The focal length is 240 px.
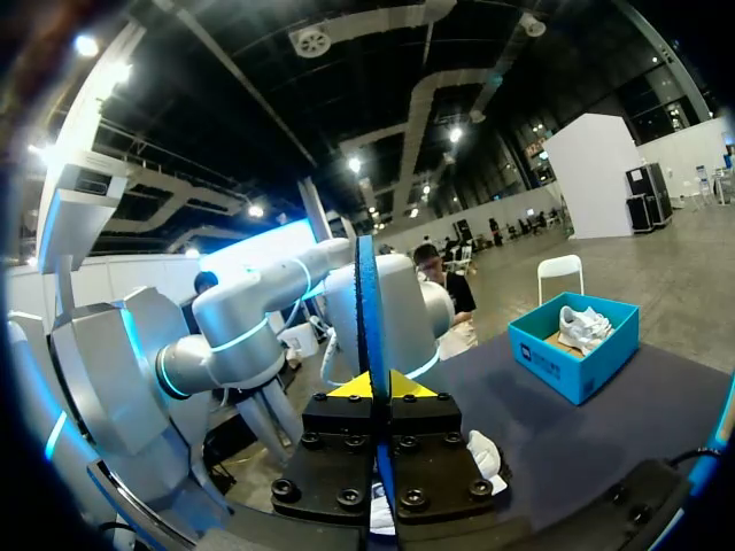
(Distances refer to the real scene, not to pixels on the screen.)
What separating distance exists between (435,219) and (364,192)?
2.288 m

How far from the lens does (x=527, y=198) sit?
6360 millimetres

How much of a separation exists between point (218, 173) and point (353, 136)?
3.414m

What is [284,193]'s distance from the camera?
229.11 inches

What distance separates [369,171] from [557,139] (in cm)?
544.6

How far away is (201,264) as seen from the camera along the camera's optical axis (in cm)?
158.9

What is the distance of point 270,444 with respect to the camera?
1385mm

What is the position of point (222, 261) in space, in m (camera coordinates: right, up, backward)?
(-1.311, 0.172, -1.648)

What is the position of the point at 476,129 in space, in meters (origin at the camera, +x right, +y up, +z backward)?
(2.983, 4.940, -6.247)

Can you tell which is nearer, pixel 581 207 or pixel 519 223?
pixel 581 207

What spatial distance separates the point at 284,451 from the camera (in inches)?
56.89

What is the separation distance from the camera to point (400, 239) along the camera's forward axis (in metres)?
6.786

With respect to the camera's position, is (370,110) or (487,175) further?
(487,175)

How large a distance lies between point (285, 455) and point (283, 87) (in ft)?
17.450

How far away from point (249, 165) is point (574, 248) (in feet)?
24.960

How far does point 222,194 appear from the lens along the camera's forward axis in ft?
15.230

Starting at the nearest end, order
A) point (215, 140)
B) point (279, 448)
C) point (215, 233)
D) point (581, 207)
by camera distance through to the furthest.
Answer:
1. point (279, 448)
2. point (215, 140)
3. point (581, 207)
4. point (215, 233)

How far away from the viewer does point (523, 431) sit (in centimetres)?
43.0

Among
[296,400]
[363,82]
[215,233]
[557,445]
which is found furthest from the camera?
[215,233]

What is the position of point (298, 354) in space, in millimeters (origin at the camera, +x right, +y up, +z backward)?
(-1588, -1337, -4165)

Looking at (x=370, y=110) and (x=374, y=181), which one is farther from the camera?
(x=374, y=181)

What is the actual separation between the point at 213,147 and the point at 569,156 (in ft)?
25.531

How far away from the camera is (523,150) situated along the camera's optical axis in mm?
6005
